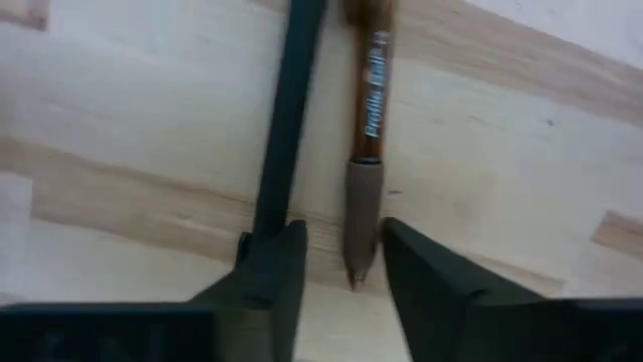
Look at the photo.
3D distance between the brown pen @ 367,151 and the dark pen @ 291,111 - 23 mm
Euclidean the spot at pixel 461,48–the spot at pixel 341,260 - 69 mm
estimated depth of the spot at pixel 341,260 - 99 mm
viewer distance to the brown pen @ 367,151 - 89 mm
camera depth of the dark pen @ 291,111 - 86 mm
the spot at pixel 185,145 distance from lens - 89 mm
